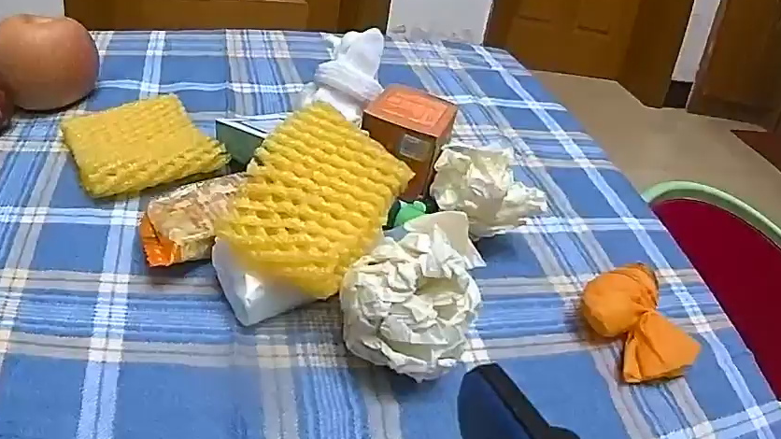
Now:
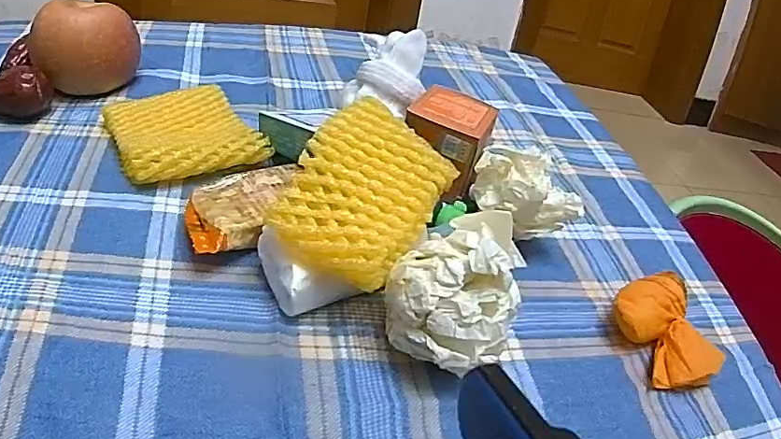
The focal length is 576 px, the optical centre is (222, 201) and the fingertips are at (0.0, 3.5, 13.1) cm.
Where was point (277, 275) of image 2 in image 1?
[232, 285]
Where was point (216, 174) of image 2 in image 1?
[172, 184]
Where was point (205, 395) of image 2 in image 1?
[162, 408]
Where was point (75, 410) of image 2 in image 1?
[35, 427]
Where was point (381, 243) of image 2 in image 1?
[332, 250]
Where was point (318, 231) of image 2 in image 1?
[268, 240]
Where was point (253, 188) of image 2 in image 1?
[208, 198]
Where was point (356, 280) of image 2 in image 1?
[309, 288]
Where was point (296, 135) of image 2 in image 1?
[250, 142]
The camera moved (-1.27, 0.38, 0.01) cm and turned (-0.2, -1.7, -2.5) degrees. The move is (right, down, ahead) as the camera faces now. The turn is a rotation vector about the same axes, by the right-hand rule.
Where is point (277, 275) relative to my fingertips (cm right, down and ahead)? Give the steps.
Match in image 1: (232, 285)
Lens distortion: small
With the camera's turn undone = (232, 285) rotated by (0.2, 1.7, 2.5) degrees = (245, 284)
Disparity in x = 245 - 277 = -32 px
Pixels from centre = 245 - 222 = 23 px
Depth = (focal length * move right - pixels from centre * move ahead) / disparity = (576 * (-1.27) - 23 * 0.01) / (-32) = (-731.52 - 0.23) / (-32) = -731.75 / (-32) = 22.9 cm
Right of the camera = (x - centre x) * depth / focal length = (277 - 222) * 22.9 / 576 = 2.2 cm
Down from the camera = (y - centre y) * depth / focal length = (275 - 201) * 22.9 / 576 = 2.9 cm
From the fingertips = (right, down, depth) - fingertips = (2.2, 2.9, 22.9) - (0.0, 3.5, 13.1) = (2.2, -0.6, 9.8) cm
Would closing now pinch that exact spot? no
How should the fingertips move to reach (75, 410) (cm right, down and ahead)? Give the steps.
Match in image 1: (35, 427)
Lens distortion: too large to triangulate
Depth: about 18.8 cm
Right of the camera: about -5.2 cm
Down from the camera: about 7.3 cm
From the fingertips = (right, down, depth) - fingertips = (-5.2, 7.3, 18.8) - (0.0, 3.5, 13.1) = (-5.2, 3.8, 5.7) cm
Would closing now pinch that exact spot? no
